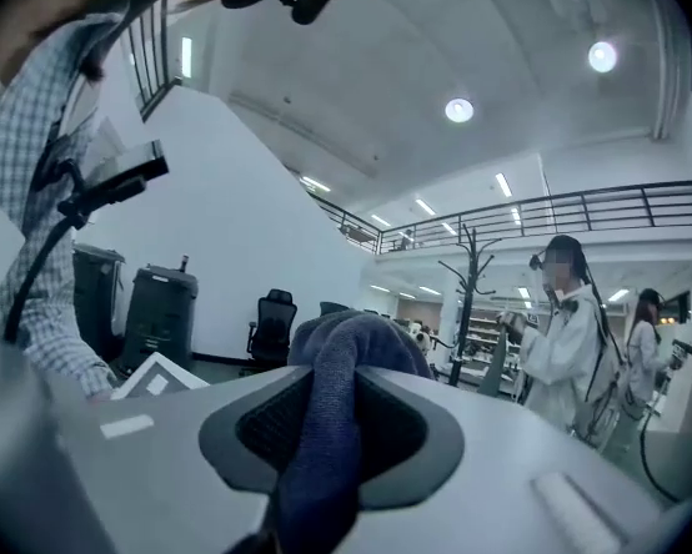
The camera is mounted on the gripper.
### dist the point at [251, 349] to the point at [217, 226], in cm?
That's roughly 144.6 cm.

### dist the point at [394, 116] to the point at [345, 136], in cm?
That's roughly 132.9 cm.

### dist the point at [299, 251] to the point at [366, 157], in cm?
That's roughly 366.1 cm.

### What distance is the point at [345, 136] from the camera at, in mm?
Around 4026 mm.

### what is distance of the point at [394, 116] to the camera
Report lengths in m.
3.186 m.

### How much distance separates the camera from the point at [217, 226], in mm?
It's about 1849 mm away.

